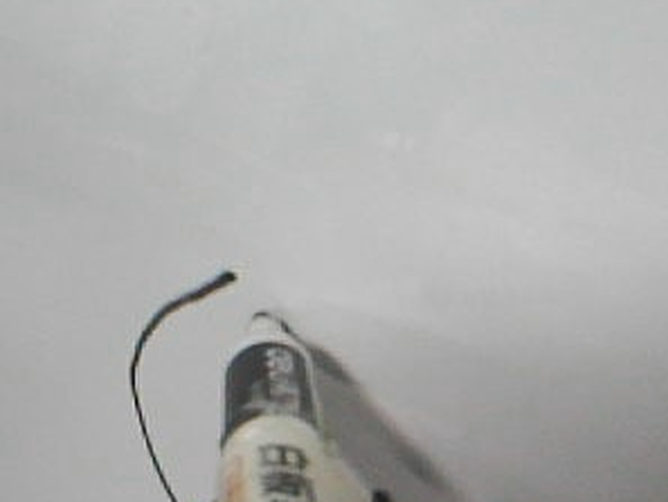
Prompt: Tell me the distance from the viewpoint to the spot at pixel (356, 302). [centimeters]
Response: 18.8 centimeters.

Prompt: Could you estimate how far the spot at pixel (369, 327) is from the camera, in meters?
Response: 0.187 meters.

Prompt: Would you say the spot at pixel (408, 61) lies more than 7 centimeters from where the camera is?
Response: Yep.

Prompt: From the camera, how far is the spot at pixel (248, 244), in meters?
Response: 0.208 meters.

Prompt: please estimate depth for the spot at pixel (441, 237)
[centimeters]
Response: 16.8 centimeters.

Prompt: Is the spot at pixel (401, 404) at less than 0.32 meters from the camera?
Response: Yep.

